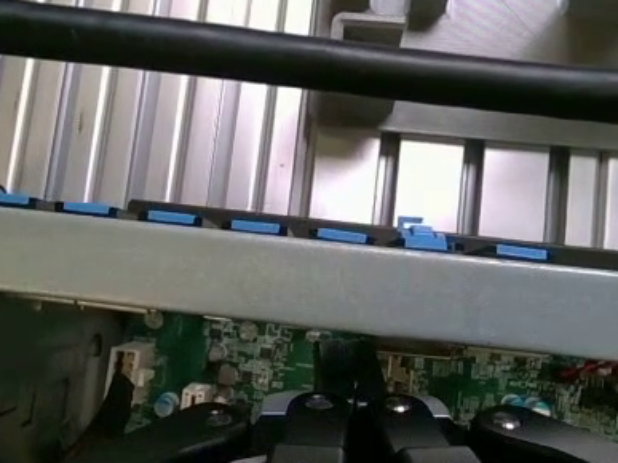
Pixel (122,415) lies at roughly 22 centimeters from the camera.
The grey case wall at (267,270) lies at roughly 12 centimeters from the camera.
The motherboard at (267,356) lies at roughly 27 centimeters from the camera.
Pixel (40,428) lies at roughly 22 centimeters from the camera.
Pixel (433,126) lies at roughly 29 centimeters from the camera.
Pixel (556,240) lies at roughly 29 centimeters from the camera.
